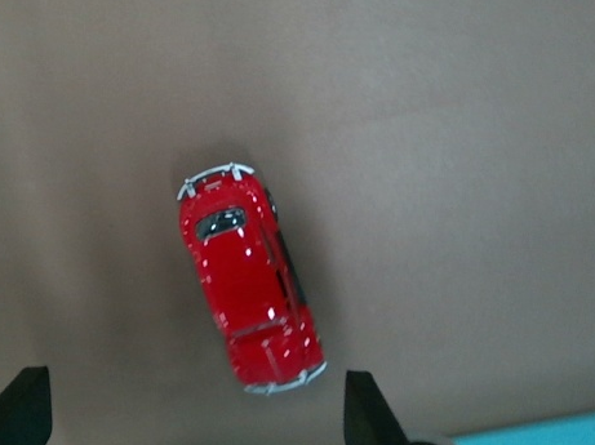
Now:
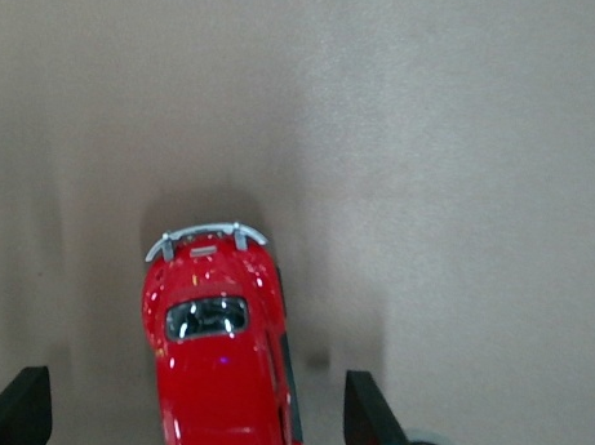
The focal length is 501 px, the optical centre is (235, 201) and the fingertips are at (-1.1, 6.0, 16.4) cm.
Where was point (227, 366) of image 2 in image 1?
[237, 250]
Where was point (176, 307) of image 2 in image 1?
[200, 221]
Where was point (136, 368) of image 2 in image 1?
[186, 276]
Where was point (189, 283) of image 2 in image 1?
[206, 205]
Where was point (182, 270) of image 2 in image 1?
[201, 199]
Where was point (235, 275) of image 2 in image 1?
[235, 195]
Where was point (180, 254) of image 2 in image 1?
[199, 191]
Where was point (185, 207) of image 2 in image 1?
[197, 160]
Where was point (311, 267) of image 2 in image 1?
[293, 187]
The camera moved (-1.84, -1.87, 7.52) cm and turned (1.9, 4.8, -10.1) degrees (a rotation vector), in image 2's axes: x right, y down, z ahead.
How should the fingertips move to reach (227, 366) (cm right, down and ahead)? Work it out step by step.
Same point in image 1: (237, 250)
Lens distortion: small
With the camera's turn undone = (237, 250) rotated by (-1.9, -4.8, 10.1) degrees = (185, 263)
Shift in y = 263 - 366 = -103 px
Pixels from centre = 263 - 201 = 62 px
Depth = (focal length * move down - pixels from centre * move ahead) / shift = (501 * (-1.87) - 62 * 7.52) / (-103) = (-936.87 - 466.24) / (-103) = -1403.11 / (-103) = 13.6 cm
Right of the camera = (x - centre x) * depth / focal length = (227 - 235) * 13.6 / 501 = -0.2 cm
Down from the camera = (y - centre y) * depth / focal length = (366 - 201) * 13.6 / 501 = 4.5 cm
Offset = (right, down, depth) - fingertips = (-0.2, 4.5, 13.6) - (-1.1, 6.0, 16.4) = (0.9, -1.5, -2.8) cm
Between the fingers? maybe
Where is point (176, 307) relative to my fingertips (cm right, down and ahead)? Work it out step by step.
Same point in image 1: (200, 221)
Lens distortion: small
With the camera's turn undone = (200, 221) rotated by (-1.9, -4.8, 10.1) degrees = (153, 228)
Shift in y = 228 - 307 = -79 px
Pixels from centre = 228 - 201 = 27 px
Depth = (focal length * move down - pixels from centre * move ahead) / shift = (501 * (-1.87) - 27 * 7.52) / (-79) = (-936.87 - 203.04) / (-79) = -1139.91 / (-79) = 14.4 cm
Right of the camera = (x - centre x) * depth / focal length = (176 - 235) * 14.4 / 501 = -1.7 cm
Down from the camera = (y - centre y) * depth / focal length = (307 - 201) * 14.4 / 501 = 3.0 cm
Offset = (right, down, depth) - fingertips = (-1.7, 3.0, 14.4) - (-1.1, 6.0, 16.4) = (-0.6, -3.0, -2.0) cm
Between the fingers? no
